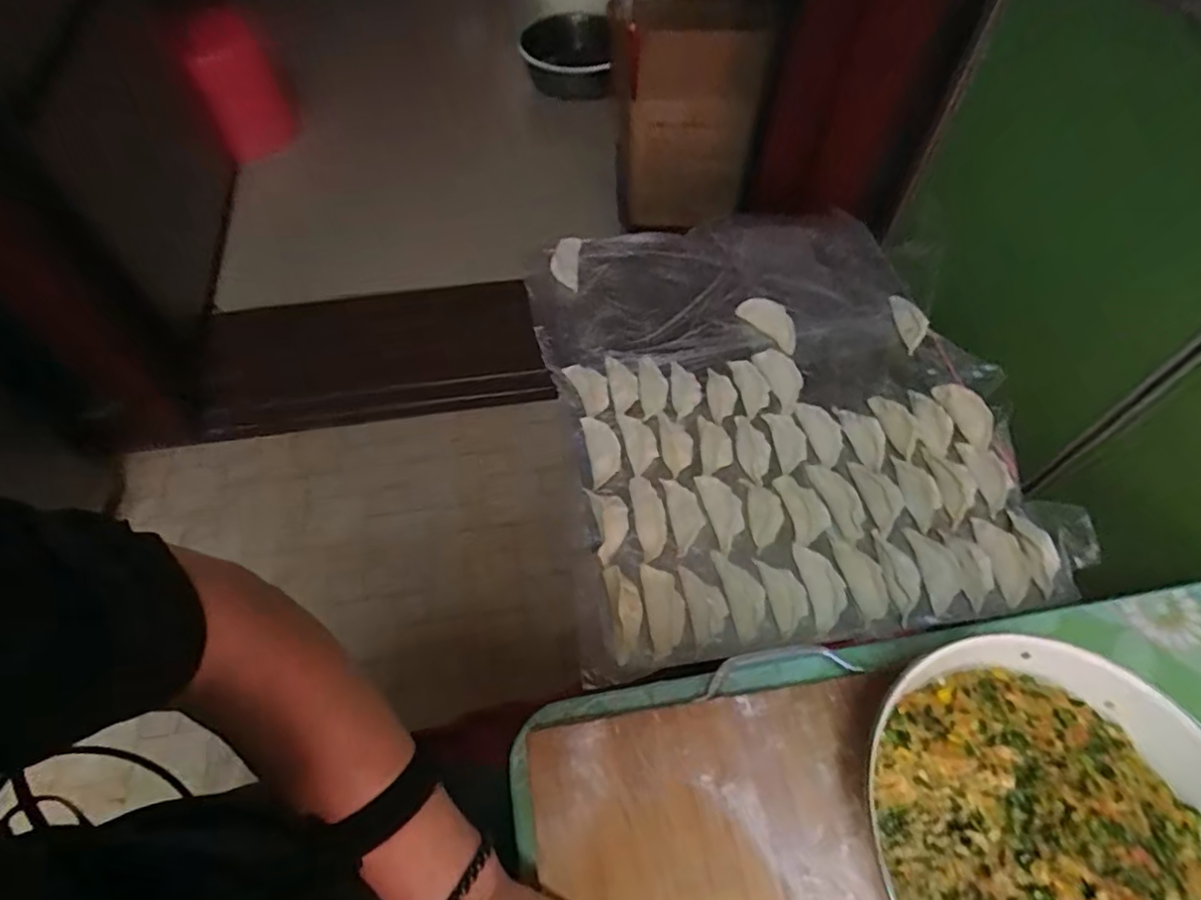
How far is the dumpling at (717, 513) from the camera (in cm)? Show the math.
Opposite edges: (699, 475), (729, 551)
True span ~ 7.1 cm
Span in pixels = sqrt((729 - 699)**2 + (551 - 475)**2) = 82 px
Focal length ~ 620 px
Distance = focal length * true span / span in pixels = 620 * 7.1 / 82 = 53.7 cm
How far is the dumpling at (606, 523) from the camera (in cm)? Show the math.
Opposite edges: (592, 491), (608, 565)
True span ~ 6.6 cm
Span in pixels = sqrt((608 - 592)**2 + (565 - 491)**2) = 76 px
Distance = focal length * true span / span in pixels = 620 * 6.6 / 76 = 53.8 cm
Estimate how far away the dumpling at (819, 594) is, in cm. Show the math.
Opposite edges: (798, 544), (828, 634)
True span ~ 7.7 cm
Span in pixels = sqrt((828 - 798)**2 + (634 - 544)**2) = 95 px
Distance = focal length * true span / span in pixels = 620 * 7.7 / 95 = 50.3 cm
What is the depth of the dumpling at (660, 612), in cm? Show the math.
Opposite edges: (645, 563), (662, 660)
True span ~ 7.9 cm
Span in pixels = sqrt((662 - 645)**2 + (660 - 563)**2) = 98 px
Distance = focal length * true span / span in pixels = 620 * 7.9 / 98 = 50.0 cm
